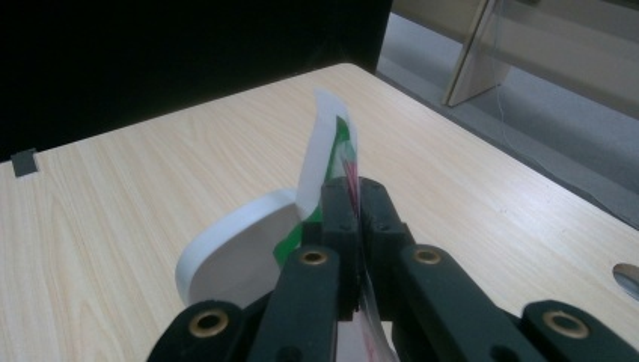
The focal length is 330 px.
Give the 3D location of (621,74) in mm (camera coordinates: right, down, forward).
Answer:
(1148, -403, 1236)

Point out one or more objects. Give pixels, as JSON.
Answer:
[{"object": "thin plastic packet", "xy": [324, 162]}]

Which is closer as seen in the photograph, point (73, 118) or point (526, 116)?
point (73, 118)

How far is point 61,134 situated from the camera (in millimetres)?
636

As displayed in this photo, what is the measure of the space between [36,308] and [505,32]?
5.835 feet

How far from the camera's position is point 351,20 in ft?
3.75

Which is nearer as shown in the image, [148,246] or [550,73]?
[148,246]

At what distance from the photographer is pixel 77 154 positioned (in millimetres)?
407

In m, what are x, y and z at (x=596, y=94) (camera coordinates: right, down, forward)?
(1.125, -0.352, 1.320)

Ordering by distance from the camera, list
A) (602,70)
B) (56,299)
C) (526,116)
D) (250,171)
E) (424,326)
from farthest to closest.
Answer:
1. (526,116)
2. (602,70)
3. (250,171)
4. (56,299)
5. (424,326)

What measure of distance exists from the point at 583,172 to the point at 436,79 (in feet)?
3.06

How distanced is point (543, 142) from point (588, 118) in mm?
476

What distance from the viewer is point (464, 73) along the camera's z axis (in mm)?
1661

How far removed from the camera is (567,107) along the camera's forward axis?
6.367ft

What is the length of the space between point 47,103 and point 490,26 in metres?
1.66

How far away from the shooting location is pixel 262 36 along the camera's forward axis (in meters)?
0.88

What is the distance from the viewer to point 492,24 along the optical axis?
4.854ft

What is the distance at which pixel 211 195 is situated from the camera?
1.241 ft
